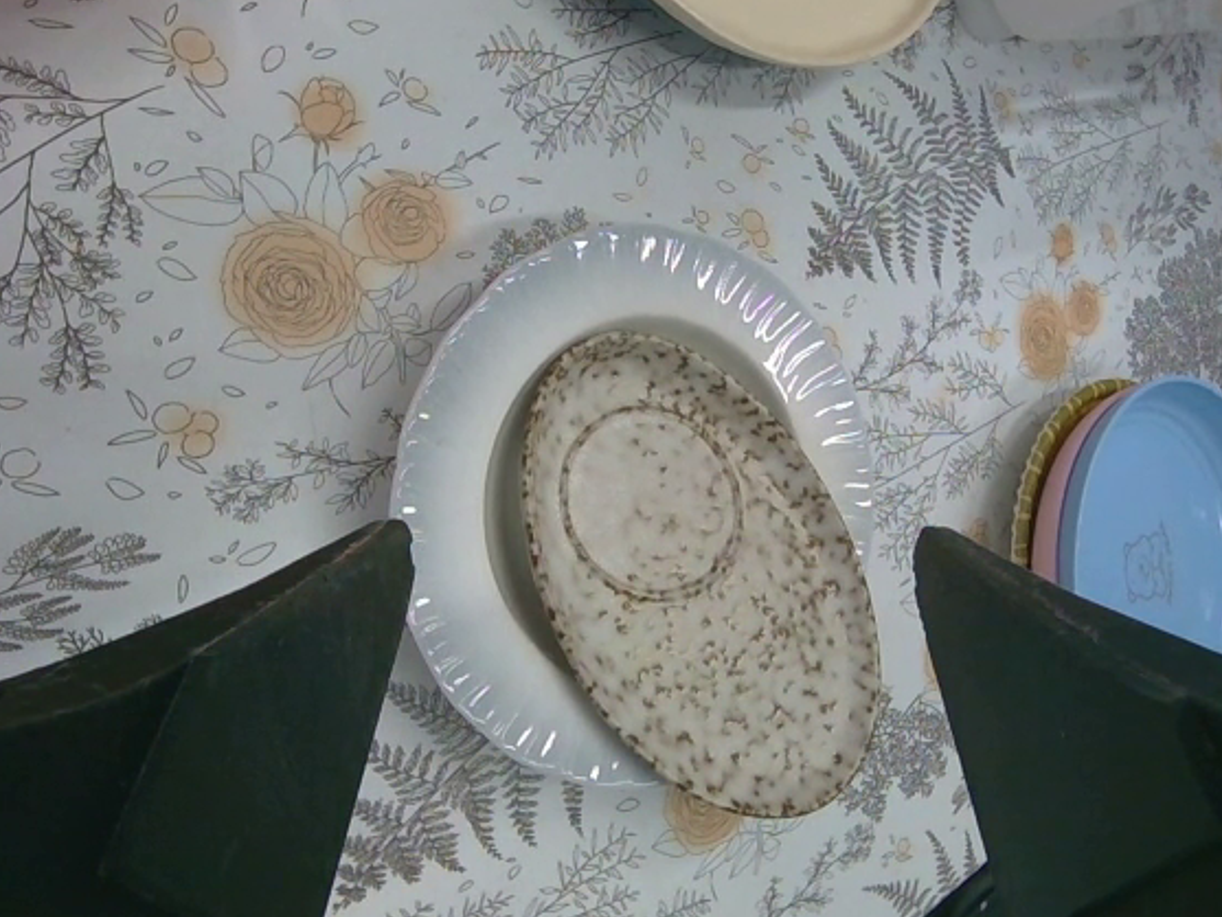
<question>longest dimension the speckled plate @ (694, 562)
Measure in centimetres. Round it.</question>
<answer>About 17 centimetres.</answer>
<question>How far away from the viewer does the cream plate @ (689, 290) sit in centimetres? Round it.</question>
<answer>About 29 centimetres.</answer>
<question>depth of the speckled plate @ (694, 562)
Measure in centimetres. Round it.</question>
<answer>About 29 centimetres.</answer>
